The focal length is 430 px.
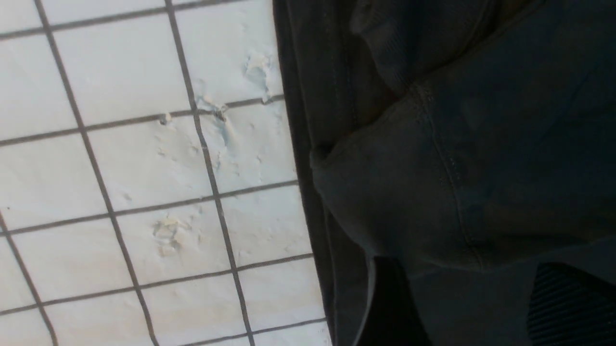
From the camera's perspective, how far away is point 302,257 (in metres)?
0.214

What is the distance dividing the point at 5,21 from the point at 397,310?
0.176 m

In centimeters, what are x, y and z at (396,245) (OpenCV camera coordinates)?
(4.1, 3.2, 20.5)

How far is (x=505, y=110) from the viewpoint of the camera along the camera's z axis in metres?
0.183

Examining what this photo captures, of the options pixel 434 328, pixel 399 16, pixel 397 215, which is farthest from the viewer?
pixel 434 328

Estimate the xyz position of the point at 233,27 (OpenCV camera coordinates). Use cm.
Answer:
(-3.0, -6.0, 17.3)

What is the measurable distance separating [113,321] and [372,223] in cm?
13.7

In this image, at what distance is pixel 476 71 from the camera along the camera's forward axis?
0.177 m

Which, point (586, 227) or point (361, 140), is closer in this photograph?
point (361, 140)

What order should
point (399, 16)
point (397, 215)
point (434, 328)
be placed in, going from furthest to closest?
point (434, 328) → point (397, 215) → point (399, 16)

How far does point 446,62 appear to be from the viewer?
7.05 inches

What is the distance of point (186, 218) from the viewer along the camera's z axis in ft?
0.657

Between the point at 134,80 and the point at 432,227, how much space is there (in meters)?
0.144

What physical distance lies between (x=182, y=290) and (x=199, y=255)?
0.022 meters

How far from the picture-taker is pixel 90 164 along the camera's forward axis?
187 mm

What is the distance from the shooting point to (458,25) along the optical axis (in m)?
0.174

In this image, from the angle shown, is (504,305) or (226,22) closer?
(226,22)

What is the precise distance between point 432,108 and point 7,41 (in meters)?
0.169

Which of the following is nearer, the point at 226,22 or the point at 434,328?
the point at 226,22

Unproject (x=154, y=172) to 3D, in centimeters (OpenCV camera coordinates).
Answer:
(-6.8, -0.3, 19.1)

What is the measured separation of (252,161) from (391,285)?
0.109 m

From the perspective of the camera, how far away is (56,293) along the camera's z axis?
0.208m

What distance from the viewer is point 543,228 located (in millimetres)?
209
